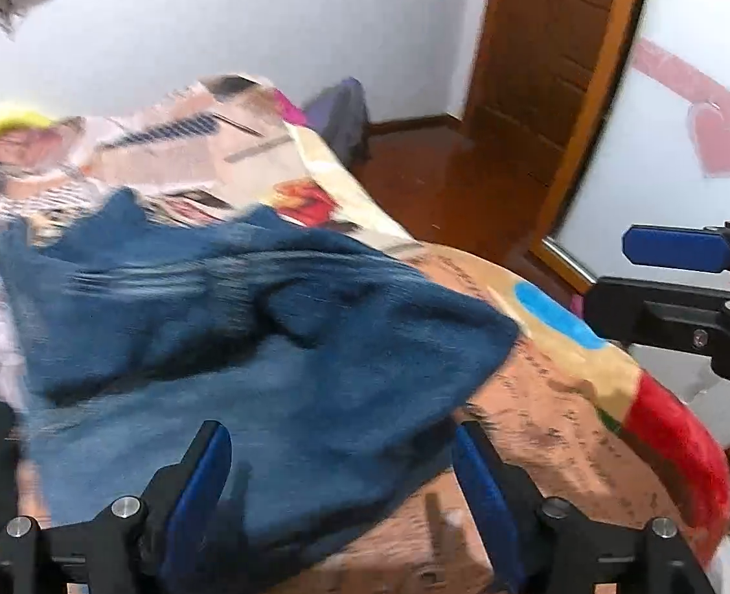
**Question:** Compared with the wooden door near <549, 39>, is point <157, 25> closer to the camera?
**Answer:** yes

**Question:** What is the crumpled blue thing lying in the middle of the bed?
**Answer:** A piece of denim clothing

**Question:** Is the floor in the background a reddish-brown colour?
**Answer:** Yes, the floor is reddish-brown.

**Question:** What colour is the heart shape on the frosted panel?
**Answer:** Pink

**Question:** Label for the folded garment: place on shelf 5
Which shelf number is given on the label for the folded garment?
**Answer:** Shelf 5

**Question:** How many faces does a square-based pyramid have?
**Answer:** Five faces

